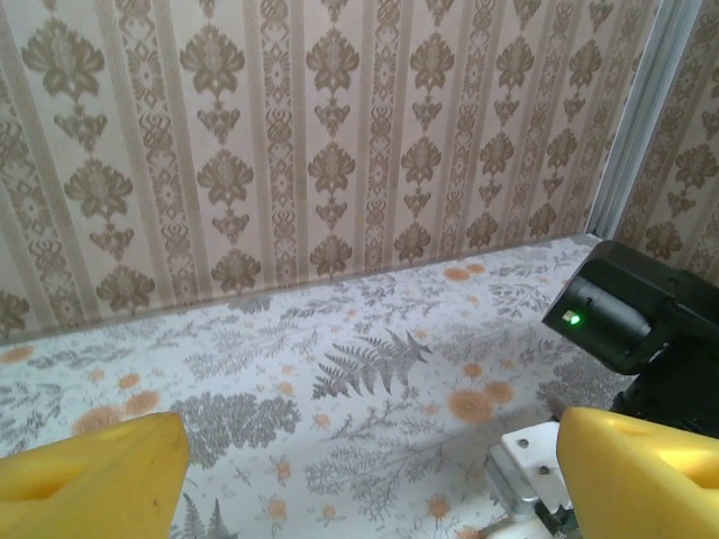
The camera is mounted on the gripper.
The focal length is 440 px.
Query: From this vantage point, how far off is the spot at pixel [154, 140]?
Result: Approximately 19.6 inches
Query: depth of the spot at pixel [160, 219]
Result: Approximately 21.4 inches
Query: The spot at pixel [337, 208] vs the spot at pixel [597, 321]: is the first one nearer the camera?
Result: No
